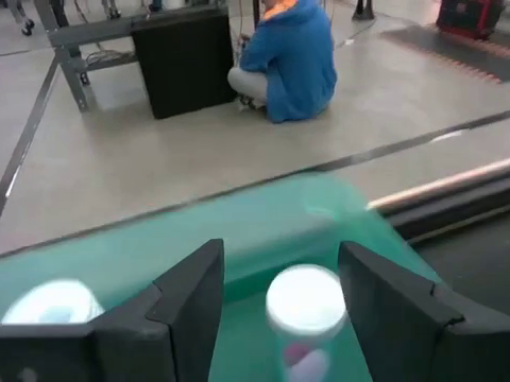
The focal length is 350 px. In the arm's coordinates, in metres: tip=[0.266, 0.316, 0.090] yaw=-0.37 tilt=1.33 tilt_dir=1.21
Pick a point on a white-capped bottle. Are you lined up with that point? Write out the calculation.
White-capped bottle: pixel (304, 302)
Spot straight below the gripper: (283, 284)
Gap right in the picture ≈ 0.006 m
Gap up in the picture ≈ -0.007 m
Picture right, in the arm's axes = (cos(yaw), sin(yaw)) = (cos(-0.37), sin(-0.37)) = (0.932, -0.362)
Picture up, in the arm's axes = (-sin(yaw), cos(yaw)) = (0.362, 0.932)
Move = gap right · picture right + gap up · picture up = 0.006 · (0.932, -0.362) + (-0.007) · (0.362, 0.932) = (0.003, -0.009) m
Target = tip + move = (0.266, 0.316) + (0.003, -0.009) = (0.269, 0.307) m
Length of the move = √(0.003² + (-0.009)²) = 0.009 m
Lined up (within 0.02 m)? 0.009 < 0.02, so yes
